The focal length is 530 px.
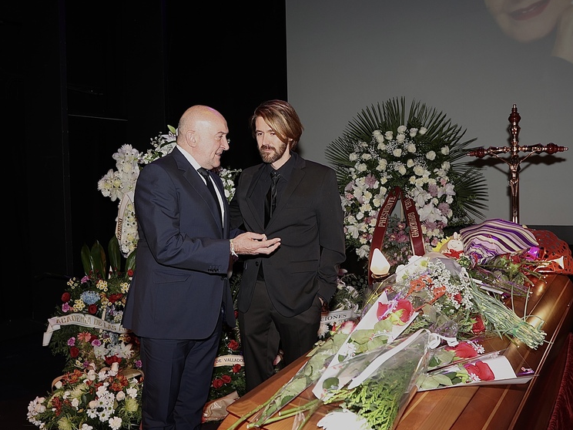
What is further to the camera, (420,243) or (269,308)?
(420,243)

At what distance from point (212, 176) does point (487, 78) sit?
10.2ft

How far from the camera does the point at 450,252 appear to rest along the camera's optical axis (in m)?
1.93

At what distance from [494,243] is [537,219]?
2369 millimetres

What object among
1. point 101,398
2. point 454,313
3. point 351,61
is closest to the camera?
point 454,313

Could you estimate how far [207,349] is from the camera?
93.2 inches

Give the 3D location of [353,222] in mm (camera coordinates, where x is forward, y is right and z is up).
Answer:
(4097, 521, -53)

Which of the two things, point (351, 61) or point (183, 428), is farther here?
point (351, 61)

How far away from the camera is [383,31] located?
501 centimetres

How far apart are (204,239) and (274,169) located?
0.60 metres

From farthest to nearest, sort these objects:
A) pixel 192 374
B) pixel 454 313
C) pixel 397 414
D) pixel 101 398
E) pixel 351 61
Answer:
pixel 351 61 > pixel 101 398 > pixel 192 374 > pixel 454 313 > pixel 397 414

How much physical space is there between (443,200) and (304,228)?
6.30ft

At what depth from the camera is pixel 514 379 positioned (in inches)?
50.5

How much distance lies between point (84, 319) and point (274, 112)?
197 centimetres

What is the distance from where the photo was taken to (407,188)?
3.96 meters

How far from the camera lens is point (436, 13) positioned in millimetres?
4688

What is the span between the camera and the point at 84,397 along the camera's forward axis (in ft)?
10.6

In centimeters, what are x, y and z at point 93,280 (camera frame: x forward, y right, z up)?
(362, -125, -42)

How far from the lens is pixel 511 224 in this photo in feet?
7.96

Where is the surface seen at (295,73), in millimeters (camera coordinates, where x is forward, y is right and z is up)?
(5643, 100, 1528)

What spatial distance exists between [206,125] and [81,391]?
1881 millimetres

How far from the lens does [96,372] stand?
3.36 m

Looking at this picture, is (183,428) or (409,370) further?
(183,428)
